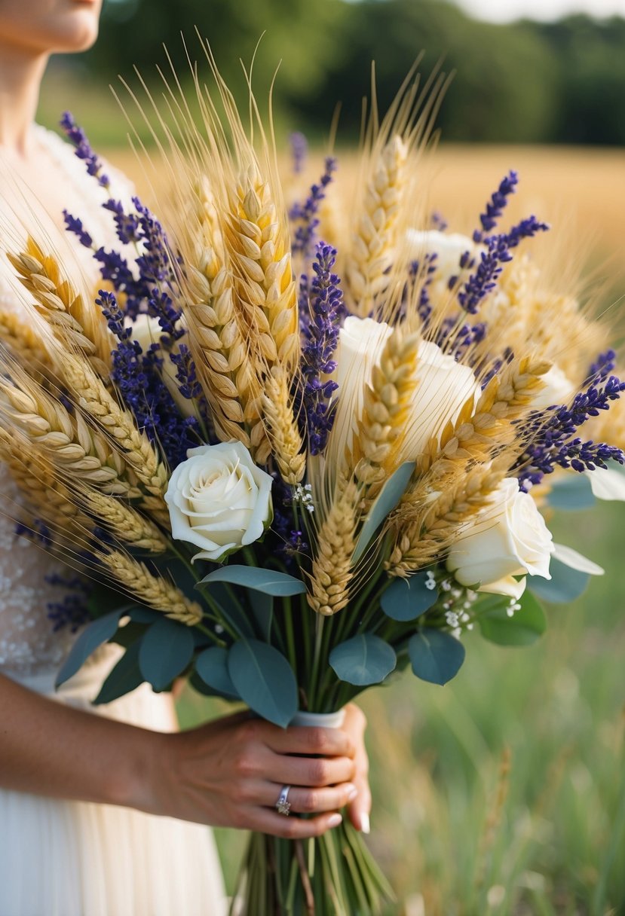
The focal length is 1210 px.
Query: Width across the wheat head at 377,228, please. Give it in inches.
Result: around 1.0 inches
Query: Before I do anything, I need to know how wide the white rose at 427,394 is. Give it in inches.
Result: around 3.1 inches
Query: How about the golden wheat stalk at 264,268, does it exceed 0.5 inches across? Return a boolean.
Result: true
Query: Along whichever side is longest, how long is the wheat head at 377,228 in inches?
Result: around 4.5 inches
